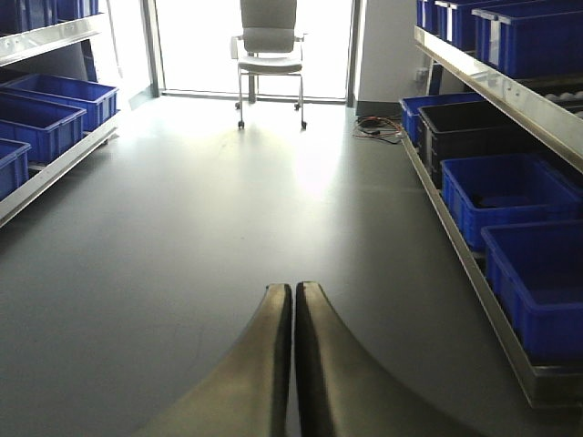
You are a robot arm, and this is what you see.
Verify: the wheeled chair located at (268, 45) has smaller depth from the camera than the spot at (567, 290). no
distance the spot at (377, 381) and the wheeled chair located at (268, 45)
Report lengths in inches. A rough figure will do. about 144 inches
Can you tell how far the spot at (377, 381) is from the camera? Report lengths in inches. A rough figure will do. about 3 inches
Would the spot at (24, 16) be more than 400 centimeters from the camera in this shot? no
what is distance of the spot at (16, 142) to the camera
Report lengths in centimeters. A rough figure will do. about 186 centimeters
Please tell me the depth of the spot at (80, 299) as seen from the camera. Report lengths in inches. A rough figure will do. about 62 inches
